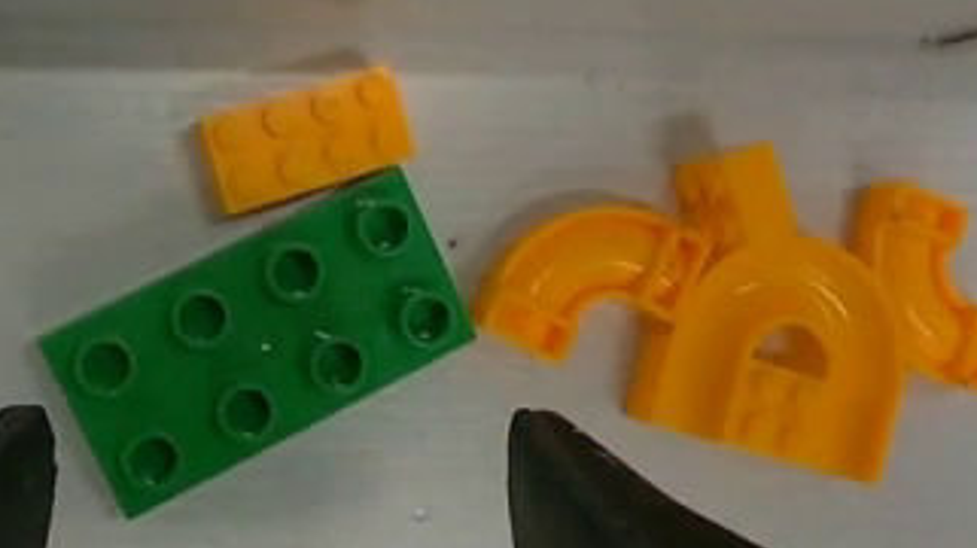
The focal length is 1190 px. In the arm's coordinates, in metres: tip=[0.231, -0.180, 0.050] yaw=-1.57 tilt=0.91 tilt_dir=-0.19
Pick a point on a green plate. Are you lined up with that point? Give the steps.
Green plate: pixel (260, 336)
Where the gripper would land if it went straight down: (251, 409)
Error right in the picture ≈ 0.002 m
Error up in the picture ≈ 0.012 m
Picture right, in the arm's axes = (cos(yaw), sin(yaw)) = (cos(-1.57), sin(-1.57)) = (0.001, -1.000)
Picture up, in the arm's axes = (-sin(yaw), cos(yaw)) = (1.000, 0.001)
Move = error right × picture right + error up × picture up = 0.002 × (0.001, -1.000) + 0.012 × (1.000, 0.001) = (0.012, -0.002) m
Target = tip + move = (0.231, -0.180) + (0.012, -0.002) = (0.243, -0.182) m
Distance to move = √(0.012² + (-0.002)²) = 0.012 m
Lined up (within 0.02 m)? 0.012 < 0.02, so yes
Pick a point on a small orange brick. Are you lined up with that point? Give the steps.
Small orange brick: pixel (299, 138)
Where the gripper would land if it went straight down: (251, 409)
Error right in the picture ≈ 0.008 m
Error up in the picture ≈ 0.042 m
Picture right, in the arm's axes = (cos(yaw), sin(yaw)) = (cos(-1.57), sin(-1.57)) = (0.001, -1.000)
Picture up, in the arm's axes = (-sin(yaw), cos(yaw)) = (1.000, 0.001)
Move = error right × picture right + error up × picture up = 0.008 × (0.001, -1.000) + 0.042 × (1.000, 0.001) = (0.042, -0.008) m
Target = tip + move = (0.231, -0.180) + (0.042, -0.008) = (0.273, -0.188) m
Distance to move = √(0.042² + (-0.008)²) = 0.043 m
Lined up (within 0.02 m)? 0.043 ≥ 0.02, so no
